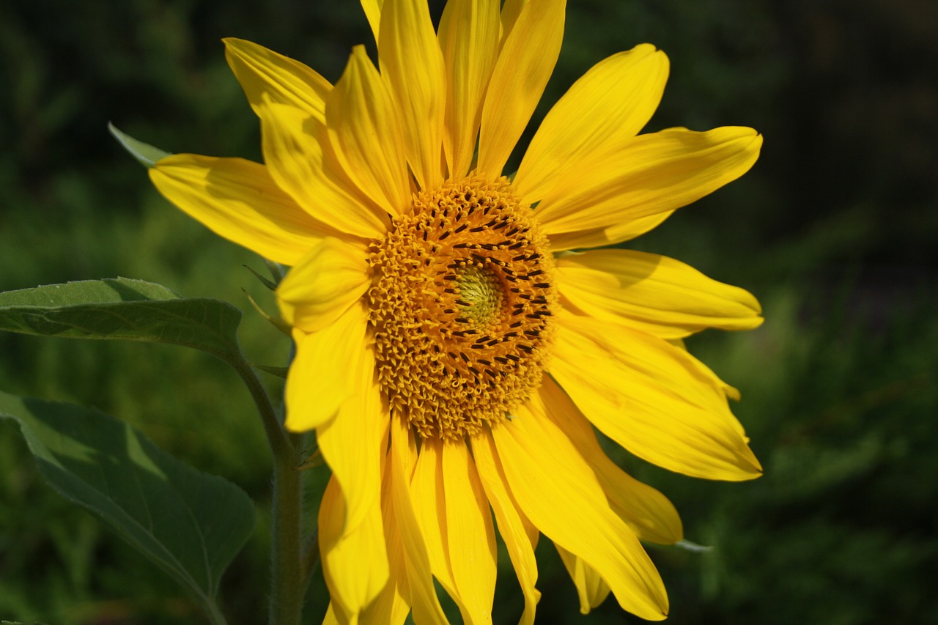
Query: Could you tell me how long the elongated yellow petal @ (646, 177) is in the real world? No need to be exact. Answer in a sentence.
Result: The longest side of the elongated yellow petal @ (646, 177) is approximately 8 centimetres.
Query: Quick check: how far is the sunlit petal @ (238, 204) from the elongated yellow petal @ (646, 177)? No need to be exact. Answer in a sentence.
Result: The distance of the sunlit petal @ (238, 204) from the elongated yellow petal @ (646, 177) is about 14 centimetres.
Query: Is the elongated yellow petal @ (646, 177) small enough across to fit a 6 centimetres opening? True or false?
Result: True.
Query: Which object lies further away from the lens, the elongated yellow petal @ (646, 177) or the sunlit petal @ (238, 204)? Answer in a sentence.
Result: Between the sunlit petal @ (238, 204) and the elongated yellow petal @ (646, 177), the one that lies farther from the camera is the elongated yellow petal.
